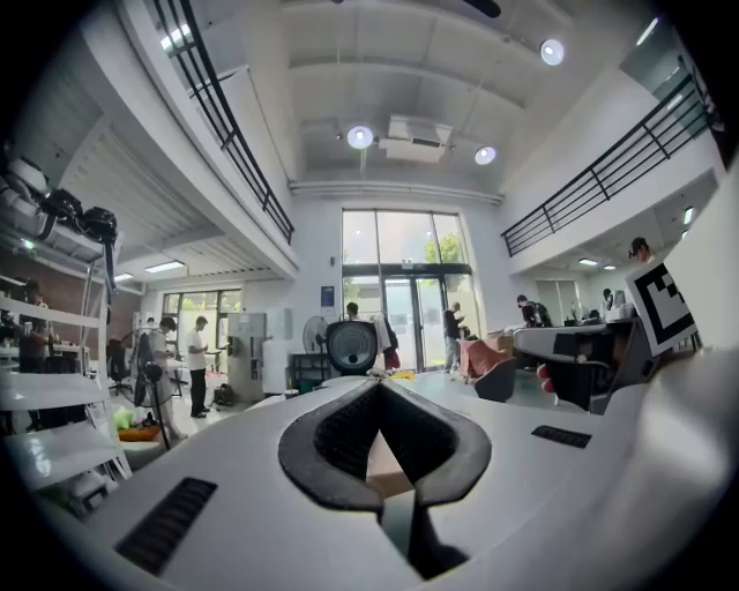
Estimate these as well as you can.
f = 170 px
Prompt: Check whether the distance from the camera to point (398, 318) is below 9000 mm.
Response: yes

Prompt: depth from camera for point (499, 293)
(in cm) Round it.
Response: 419 cm

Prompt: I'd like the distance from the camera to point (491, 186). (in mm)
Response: 4676 mm

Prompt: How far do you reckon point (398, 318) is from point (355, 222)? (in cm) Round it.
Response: 275 cm

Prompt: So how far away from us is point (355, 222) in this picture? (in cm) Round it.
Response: 447 cm

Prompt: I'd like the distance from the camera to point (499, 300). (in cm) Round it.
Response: 415 cm

